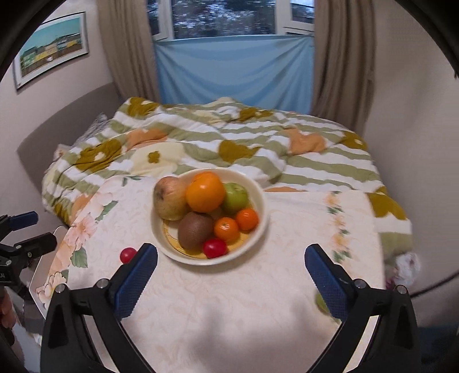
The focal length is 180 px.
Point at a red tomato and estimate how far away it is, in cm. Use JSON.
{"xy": [128, 253], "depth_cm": 23.6}
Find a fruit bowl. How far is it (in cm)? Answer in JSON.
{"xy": [165, 231], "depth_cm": 28.2}
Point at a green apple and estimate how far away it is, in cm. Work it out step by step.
Pixel: (236, 197)
Edge pixels: (233, 213), (237, 183)
Size in pixels = √((237 - 233)² + (213 - 183)²) = 30 px
Physical size ≈ 4.9 cm
Depth = focal length · physical size / size in pixels = 180 · 4.9 / 30 = 29.4 cm
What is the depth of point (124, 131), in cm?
92.5
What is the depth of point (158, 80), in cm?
118.7
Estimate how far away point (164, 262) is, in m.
0.250
